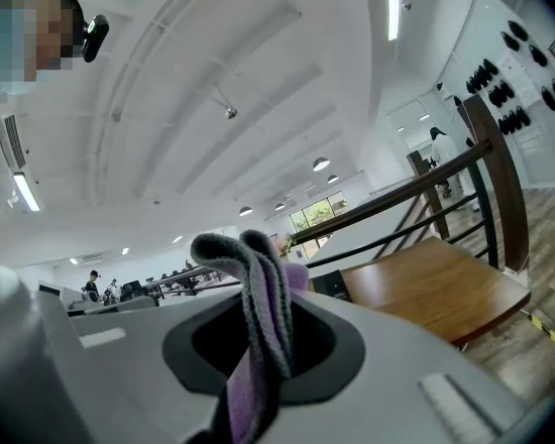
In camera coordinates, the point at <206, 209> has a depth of 245.7 in.
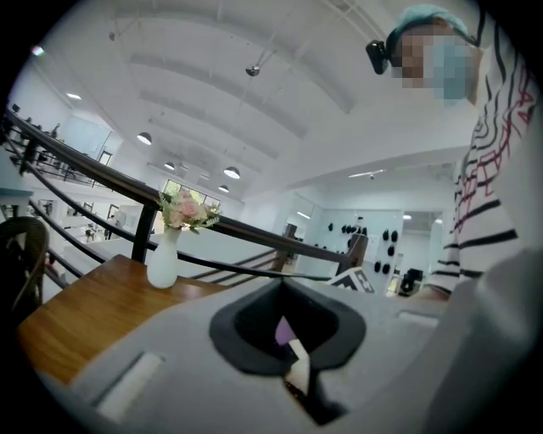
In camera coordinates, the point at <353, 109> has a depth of 80.7 in.
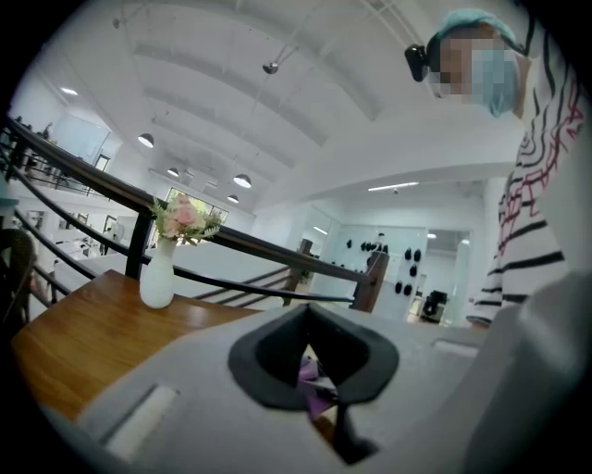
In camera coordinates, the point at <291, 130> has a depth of 123.9 in.
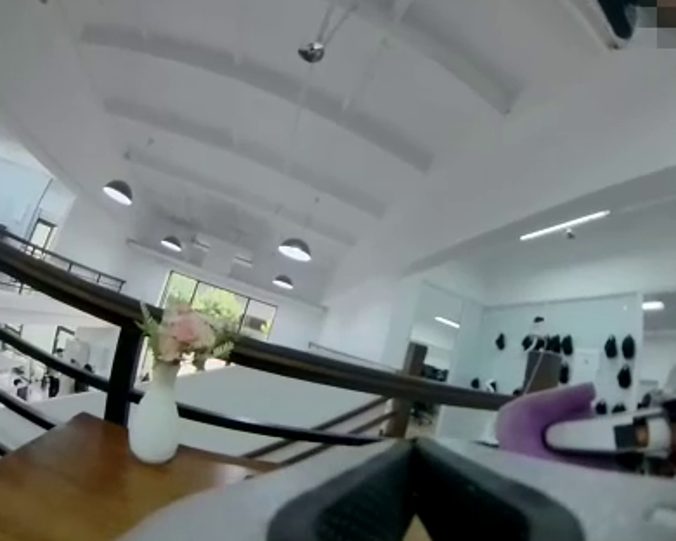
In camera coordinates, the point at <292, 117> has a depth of 147.9 in.
